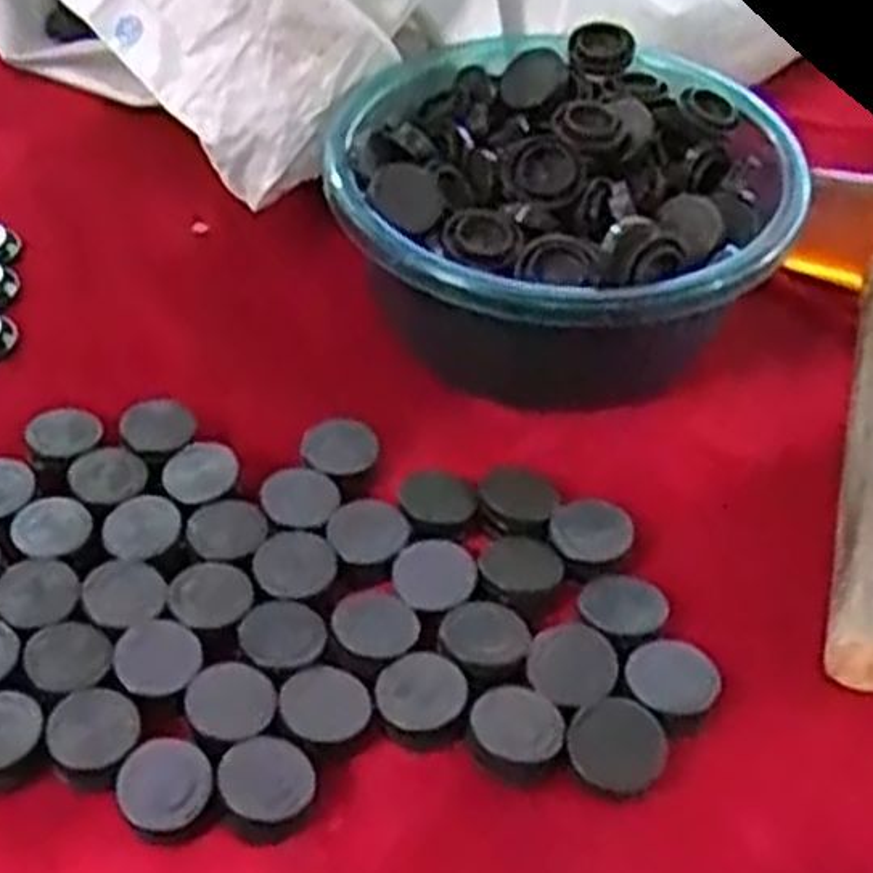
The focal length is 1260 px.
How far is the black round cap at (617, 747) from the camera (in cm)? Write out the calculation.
Endpoints: (565, 747), (668, 747)
Real size ≈ 3.6 cm
Apparent size = 668 - 565 = 103 px
Distance from the camera = focal length · real size / apparent size = 1260 · 3.6 / 103 = 44.0 cm
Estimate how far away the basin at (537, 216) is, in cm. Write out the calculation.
Endpoints: (323, 192), (812, 192)
Real size ≈ 22.9 cm
Apparent size = 812 - 323 = 489 px
Distance from the camera = focal length · real size / apparent size = 1260 · 22.9 / 489 = 59.0 cm
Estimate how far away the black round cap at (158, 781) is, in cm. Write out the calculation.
Endpoints: (164, 737), (164, 837)
Real size ≈ 3.4 cm
Apparent size = 837 - 737 = 100 px
Distance from the camera = focal length · real size / apparent size = 1260 · 3.4 / 100 = 42.8 cm
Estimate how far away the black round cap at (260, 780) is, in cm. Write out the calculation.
Endpoints: (217, 780), (316, 780)
Real size ≈ 3.4 cm
Apparent size = 316 - 217 = 99 px
Distance from the camera = focal length · real size / apparent size = 1260 · 3.4 / 99 = 43.3 cm
